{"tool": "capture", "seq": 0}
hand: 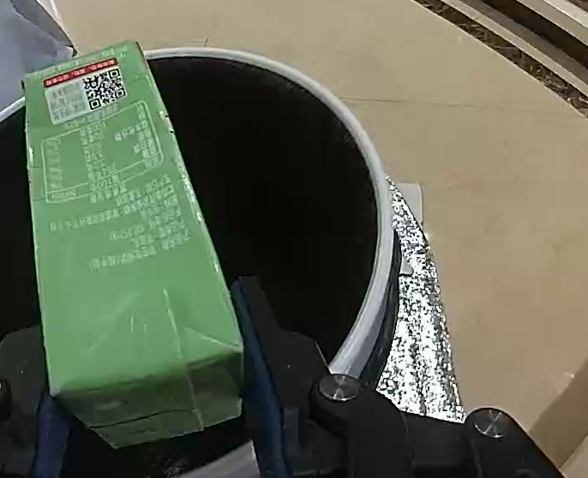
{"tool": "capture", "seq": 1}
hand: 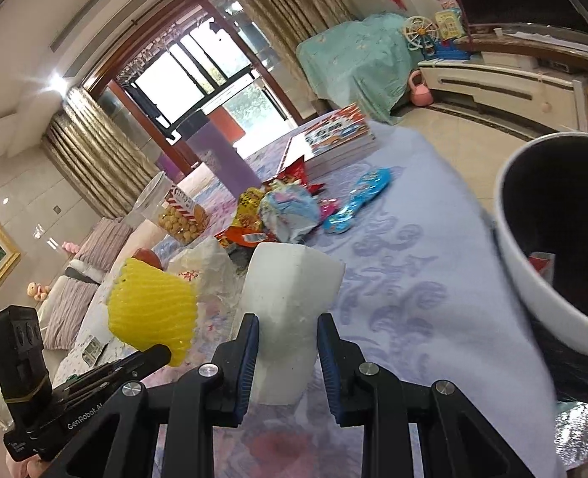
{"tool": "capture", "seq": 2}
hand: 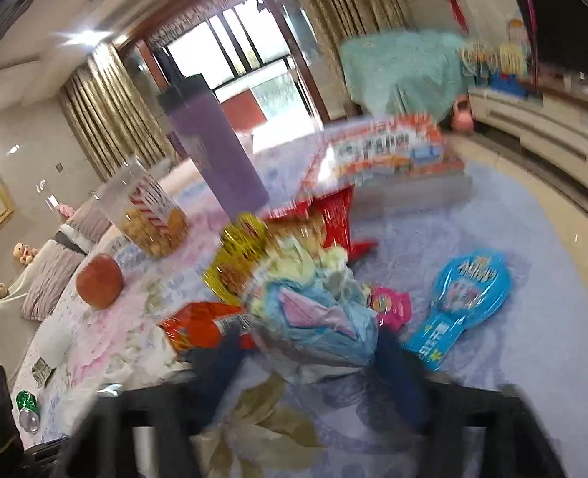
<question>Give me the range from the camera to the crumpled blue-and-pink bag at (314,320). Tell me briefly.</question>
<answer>About 90mm from the camera.</answer>
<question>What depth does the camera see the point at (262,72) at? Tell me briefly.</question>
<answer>Roughly 3096mm.</answer>
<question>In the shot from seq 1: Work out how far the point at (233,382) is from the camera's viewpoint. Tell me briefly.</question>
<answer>It's about 73mm away.</answer>
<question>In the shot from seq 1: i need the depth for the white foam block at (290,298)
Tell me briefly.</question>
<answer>I'd estimate 122mm.</answer>
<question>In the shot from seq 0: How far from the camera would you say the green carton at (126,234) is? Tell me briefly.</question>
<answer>I'd estimate 101mm.</answer>
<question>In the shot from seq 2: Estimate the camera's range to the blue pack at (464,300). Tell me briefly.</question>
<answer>About 113mm.</answer>
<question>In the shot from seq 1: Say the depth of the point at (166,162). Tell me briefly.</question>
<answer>Maybe 2650mm.</answer>
